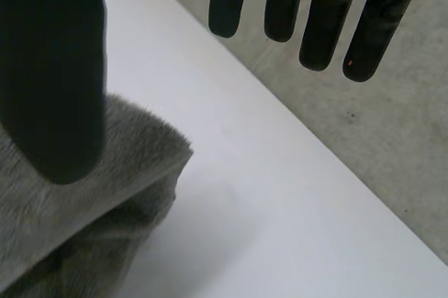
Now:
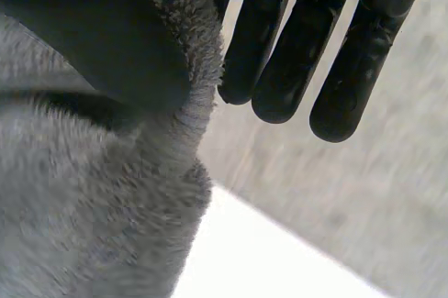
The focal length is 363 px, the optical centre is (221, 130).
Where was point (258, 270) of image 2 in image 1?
[270, 142]
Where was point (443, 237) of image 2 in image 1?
[443, 152]
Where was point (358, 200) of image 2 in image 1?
[375, 104]
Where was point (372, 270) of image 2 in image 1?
[367, 168]
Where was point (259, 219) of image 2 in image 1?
[276, 103]
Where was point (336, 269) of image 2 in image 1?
[335, 161]
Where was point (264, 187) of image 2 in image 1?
[288, 75]
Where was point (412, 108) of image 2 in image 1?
out of view
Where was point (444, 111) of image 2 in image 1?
out of view
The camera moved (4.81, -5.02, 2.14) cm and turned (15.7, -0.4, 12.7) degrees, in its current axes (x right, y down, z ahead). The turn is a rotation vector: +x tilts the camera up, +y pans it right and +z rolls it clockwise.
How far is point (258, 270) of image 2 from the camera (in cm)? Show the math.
Match in image 1: (270, 142)
Lens distortion: small
With the camera's turn undone = (270, 142) rotated by (-15.7, 0.4, -12.7) degrees = (288, 232)
Disparity in y = 232 - 270 = -38 px
Pixels from centre = 232 - 130 = 102 px
Depth = (focal length × move down - pixels from centre × move ahead) / disparity = (363 × (-5.02) - 102 × 2.14) / (-38) = (-1822.26 - 218.28) / (-38) = -2040.54 / (-38) = 53.7 cm
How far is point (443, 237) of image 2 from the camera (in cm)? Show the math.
Match in image 1: (443, 152)
Lens distortion: small
With the camera's turn undone = (443, 152) rotated by (-15.7, 0.4, -12.7) degrees = (465, 202)
Disparity in y = 202 - 237 = -35 px
Pixels from centre = 202 - 130 = 72 px
Depth = (focal length × move down - pixels from centre × move ahead) / disparity = (363 × (-5.02) - 72 × 2.14) / (-35) = (-1822.26 - 154.08) / (-35) = -1976.34 / (-35) = 56.5 cm
